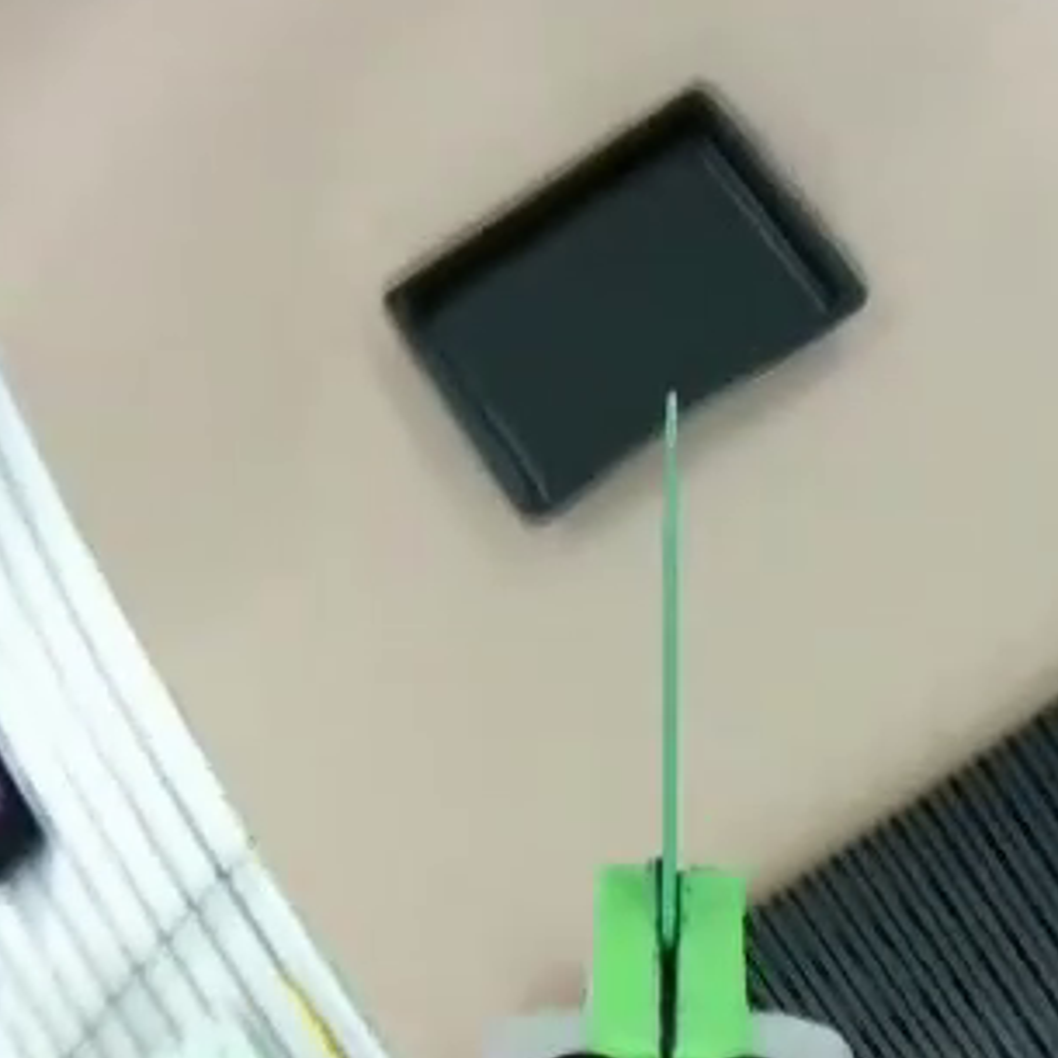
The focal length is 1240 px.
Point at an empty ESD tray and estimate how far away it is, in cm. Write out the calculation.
Position in the image: (622, 300)
Edge pixels: (549, 187), (694, 403)
Span in pixels = sqrt((694 - 549)^2 + (403 - 187)^2) = 260 px
Real span ≈ 12.8 cm
Depth = focal length * real span / span in pixels = 1240 * 12.8 / 260 = 61.0 cm
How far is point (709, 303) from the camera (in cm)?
58.8
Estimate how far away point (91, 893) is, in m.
0.737
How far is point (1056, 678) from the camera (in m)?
0.560
